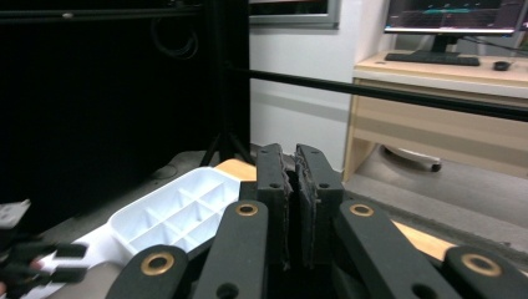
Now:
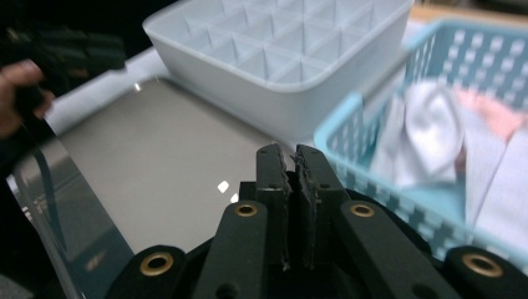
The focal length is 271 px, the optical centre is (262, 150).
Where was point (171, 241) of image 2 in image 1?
out of view
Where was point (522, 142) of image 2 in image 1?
out of view
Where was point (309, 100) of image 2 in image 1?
out of view
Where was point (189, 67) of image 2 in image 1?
hidden
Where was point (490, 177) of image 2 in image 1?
out of view
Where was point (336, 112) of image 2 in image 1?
out of view
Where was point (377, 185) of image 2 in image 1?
out of view
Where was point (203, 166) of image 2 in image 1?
out of view
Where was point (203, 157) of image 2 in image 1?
out of view
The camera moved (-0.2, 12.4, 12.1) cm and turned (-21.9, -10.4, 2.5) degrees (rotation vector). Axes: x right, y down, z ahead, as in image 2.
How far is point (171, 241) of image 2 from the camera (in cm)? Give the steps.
Match in image 1: out of view, so can't triangulate
Depth ≈ 24.7 cm
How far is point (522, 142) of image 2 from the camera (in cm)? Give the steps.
Match in image 1: out of view, so can't triangulate
Depth ≈ 21.0 cm
